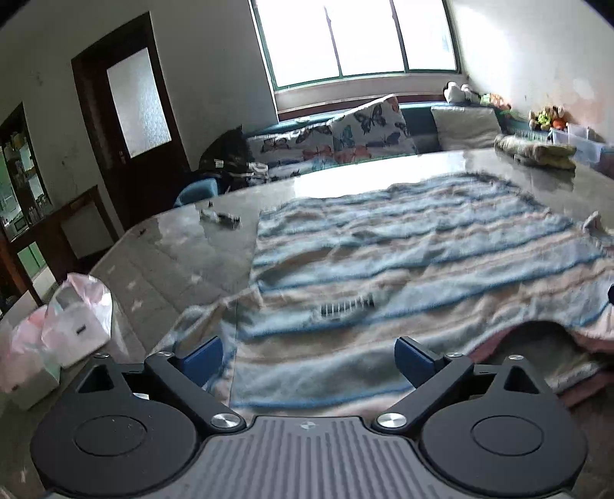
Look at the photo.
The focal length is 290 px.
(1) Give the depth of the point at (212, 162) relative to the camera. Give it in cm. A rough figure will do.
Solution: Roughly 157 centimeters
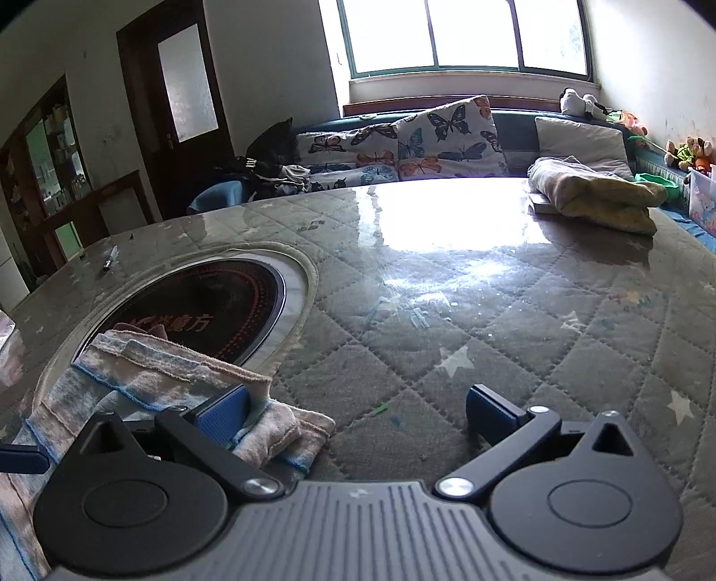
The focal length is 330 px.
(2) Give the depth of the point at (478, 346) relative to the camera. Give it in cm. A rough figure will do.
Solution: Roughly 18 centimeters
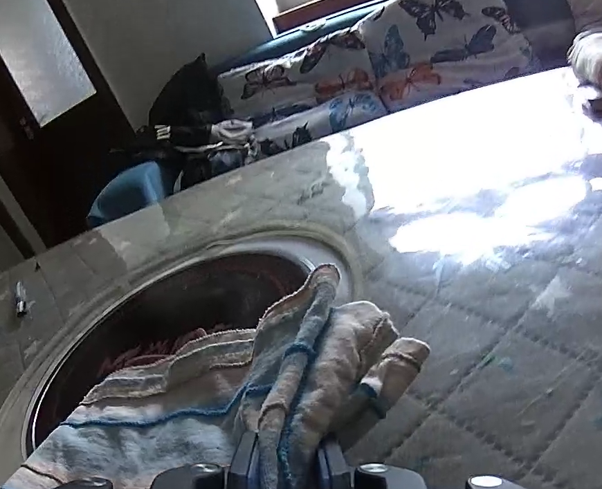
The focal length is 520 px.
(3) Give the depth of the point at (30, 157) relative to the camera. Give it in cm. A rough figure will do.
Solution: Roughly 266 centimeters
